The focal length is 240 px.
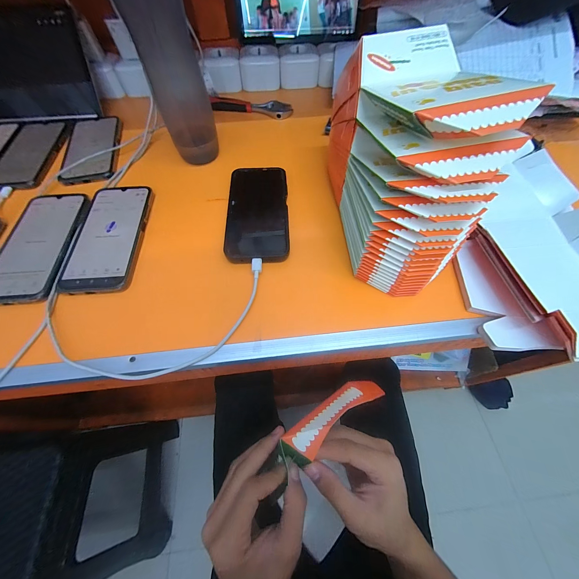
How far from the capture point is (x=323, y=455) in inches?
8.80

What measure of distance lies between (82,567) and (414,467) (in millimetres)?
760

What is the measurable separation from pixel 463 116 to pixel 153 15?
0.32 meters

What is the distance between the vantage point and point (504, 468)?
0.90 m

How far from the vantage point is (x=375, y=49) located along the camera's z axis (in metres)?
0.24

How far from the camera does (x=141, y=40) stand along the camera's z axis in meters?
0.27

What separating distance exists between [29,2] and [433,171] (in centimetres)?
70.8

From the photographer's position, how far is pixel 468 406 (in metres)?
1.01

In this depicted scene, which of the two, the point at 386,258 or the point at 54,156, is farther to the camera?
the point at 54,156

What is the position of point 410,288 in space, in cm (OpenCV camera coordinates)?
(13.2, -0.1, 26.6)

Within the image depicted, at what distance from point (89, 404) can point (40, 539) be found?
16.56 inches

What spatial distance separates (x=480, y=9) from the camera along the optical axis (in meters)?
0.39

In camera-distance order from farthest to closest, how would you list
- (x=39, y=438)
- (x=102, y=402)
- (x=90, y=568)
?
1. (x=102, y=402)
2. (x=39, y=438)
3. (x=90, y=568)

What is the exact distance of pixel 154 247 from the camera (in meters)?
0.32

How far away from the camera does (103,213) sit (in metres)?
0.33

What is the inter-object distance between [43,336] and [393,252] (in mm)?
372

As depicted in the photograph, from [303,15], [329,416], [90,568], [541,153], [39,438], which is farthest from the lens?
[39,438]

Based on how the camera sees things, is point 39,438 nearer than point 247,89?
No

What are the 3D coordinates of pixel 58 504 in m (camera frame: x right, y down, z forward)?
(-0.441, 0.410, 0.464)

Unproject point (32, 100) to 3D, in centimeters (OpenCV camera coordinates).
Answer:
(-49.4, -36.2, 46.8)

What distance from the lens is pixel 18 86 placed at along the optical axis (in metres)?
0.45

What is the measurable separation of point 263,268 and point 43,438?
3.024 ft
